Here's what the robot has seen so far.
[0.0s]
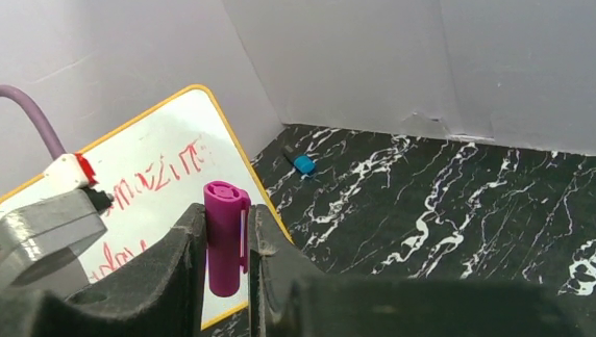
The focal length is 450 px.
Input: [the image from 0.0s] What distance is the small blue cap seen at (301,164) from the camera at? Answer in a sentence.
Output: The image puts the small blue cap seen at (301,164) at a depth of 772 mm.
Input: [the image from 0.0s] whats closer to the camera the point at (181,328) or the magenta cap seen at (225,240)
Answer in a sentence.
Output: Between the point at (181,328) and the magenta cap seen at (225,240), the one more in the foreground is the point at (181,328).
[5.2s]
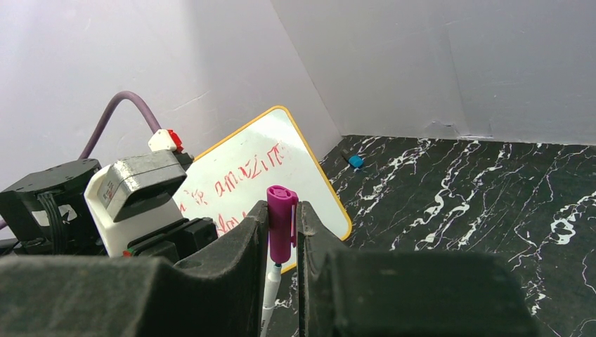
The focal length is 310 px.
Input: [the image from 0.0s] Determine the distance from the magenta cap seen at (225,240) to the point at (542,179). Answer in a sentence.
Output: The distance from the magenta cap seen at (225,240) to the point at (542,179) is 531 mm.
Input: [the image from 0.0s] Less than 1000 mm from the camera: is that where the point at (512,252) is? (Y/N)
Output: Y.
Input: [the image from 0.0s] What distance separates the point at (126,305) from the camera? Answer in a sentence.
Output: From where the picture was taken, the point at (126,305) is about 66 mm away.
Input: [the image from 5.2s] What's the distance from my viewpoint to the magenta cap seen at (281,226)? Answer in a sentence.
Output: The image puts the magenta cap seen at (281,226) at a depth of 141 mm.
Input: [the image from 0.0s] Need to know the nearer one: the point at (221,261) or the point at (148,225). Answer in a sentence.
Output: Comparing the point at (221,261) and the point at (148,225), the smaller distance from the camera belongs to the point at (221,261).
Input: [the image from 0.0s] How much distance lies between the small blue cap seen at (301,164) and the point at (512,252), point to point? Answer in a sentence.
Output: Going straight from the small blue cap seen at (301,164) to the point at (512,252) covers 363 mm.
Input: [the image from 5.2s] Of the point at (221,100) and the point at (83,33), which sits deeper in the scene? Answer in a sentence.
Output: Of the point at (221,100) and the point at (83,33), the one sitting further away is the point at (221,100).
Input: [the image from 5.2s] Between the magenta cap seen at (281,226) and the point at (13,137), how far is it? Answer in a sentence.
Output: Taking depth into account, the point at (13,137) and the magenta cap seen at (281,226) are 644 mm apart.
